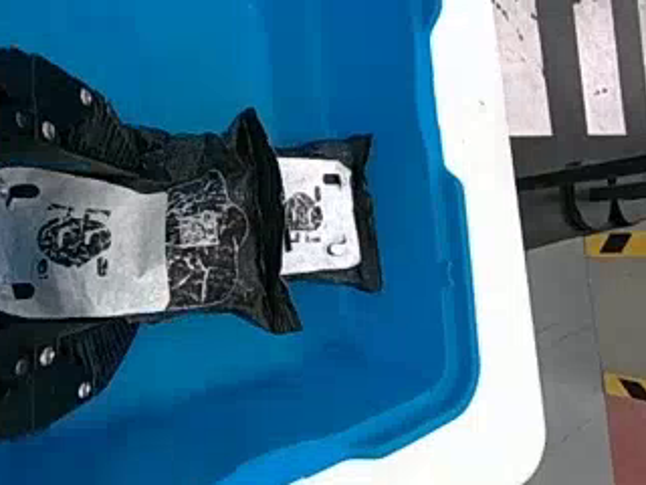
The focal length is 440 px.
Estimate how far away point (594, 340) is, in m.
1.96
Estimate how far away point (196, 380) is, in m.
0.22
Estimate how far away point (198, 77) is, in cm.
24.0
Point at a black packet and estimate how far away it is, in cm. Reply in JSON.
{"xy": [231, 188], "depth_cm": 18.3}
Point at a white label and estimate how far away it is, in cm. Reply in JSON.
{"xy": [321, 247], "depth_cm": 23.1}
